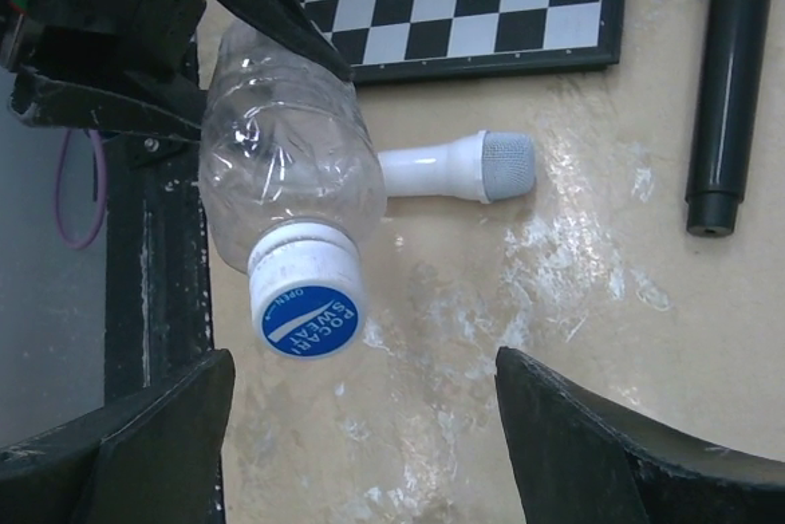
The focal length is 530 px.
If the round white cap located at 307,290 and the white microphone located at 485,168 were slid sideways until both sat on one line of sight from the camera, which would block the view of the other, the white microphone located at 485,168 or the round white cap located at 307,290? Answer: The round white cap
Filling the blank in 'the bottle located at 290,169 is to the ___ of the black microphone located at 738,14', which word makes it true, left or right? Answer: Left
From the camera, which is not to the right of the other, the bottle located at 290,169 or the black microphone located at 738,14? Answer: The bottle
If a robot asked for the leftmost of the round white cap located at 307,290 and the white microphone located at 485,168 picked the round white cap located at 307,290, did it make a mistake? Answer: No
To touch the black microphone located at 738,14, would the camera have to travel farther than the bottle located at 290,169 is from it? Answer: Yes
